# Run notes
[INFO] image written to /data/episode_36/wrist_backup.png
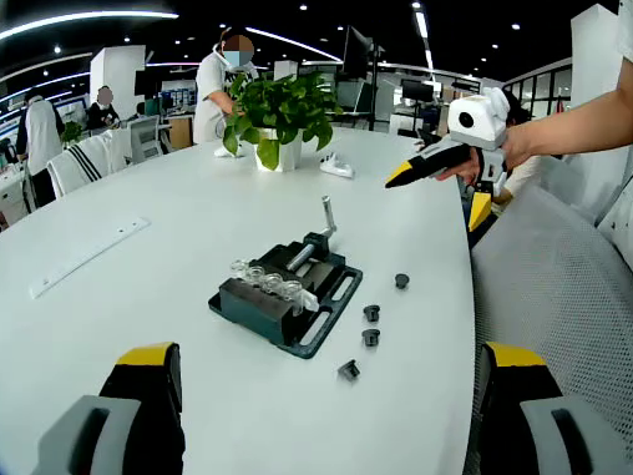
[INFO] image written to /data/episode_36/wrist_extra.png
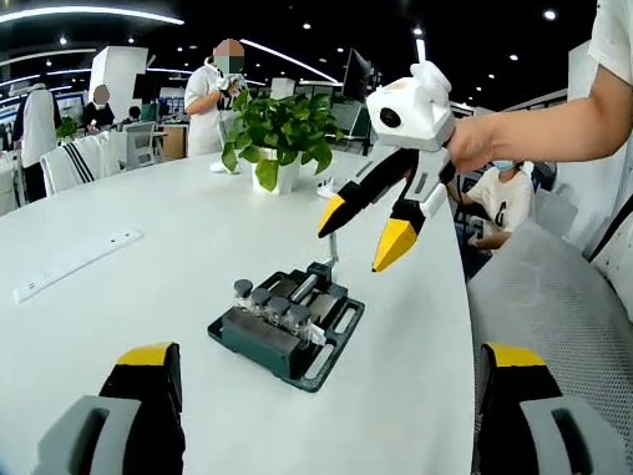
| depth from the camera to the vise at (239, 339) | 9.0 in |
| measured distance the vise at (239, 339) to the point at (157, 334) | 4.2 in |
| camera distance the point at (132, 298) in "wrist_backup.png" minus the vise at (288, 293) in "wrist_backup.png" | 1.4 in |
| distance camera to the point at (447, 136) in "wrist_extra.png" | 8.8 in |
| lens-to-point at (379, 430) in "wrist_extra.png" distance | 7.0 in |
